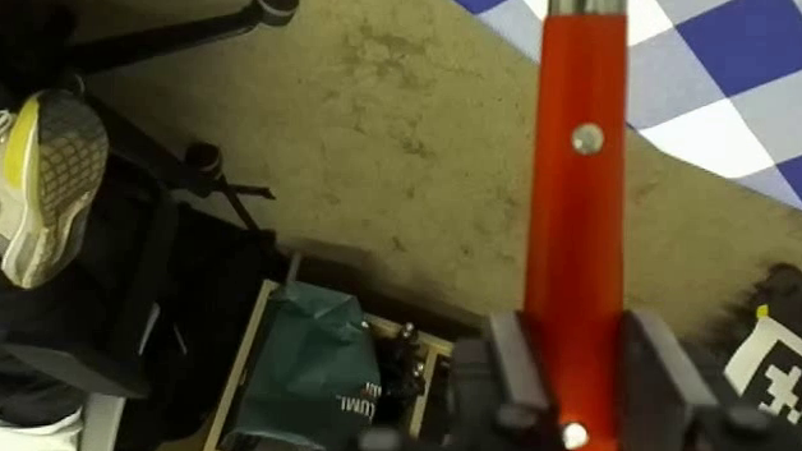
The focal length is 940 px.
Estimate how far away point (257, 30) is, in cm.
140.7
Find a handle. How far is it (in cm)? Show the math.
Position in the image: (577, 182)
Endpoints: (527, 251), (621, 253)
Apparent size = sqrt((621 - 527)^2 + (253 - 251)^2) = 94 px
True size: about 1.6 cm
Depth = focal length * true size / apparent size = 940 * 1.6 / 94 = 16.0 cm
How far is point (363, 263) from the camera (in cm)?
182.3
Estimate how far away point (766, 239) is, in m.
1.47
